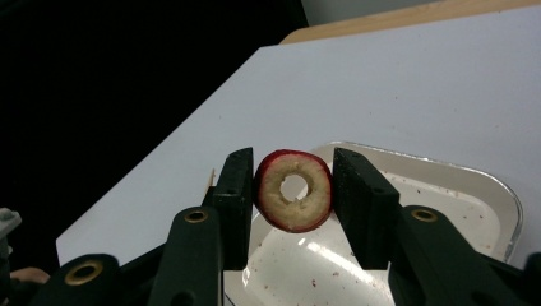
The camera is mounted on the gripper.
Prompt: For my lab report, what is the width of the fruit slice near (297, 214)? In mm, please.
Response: ~22 mm.

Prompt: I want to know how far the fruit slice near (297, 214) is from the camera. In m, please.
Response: ~0.079 m.

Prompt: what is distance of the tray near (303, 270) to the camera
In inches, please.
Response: ~7.5 in.

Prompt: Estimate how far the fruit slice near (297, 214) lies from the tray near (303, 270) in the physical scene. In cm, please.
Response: ~12.9 cm.

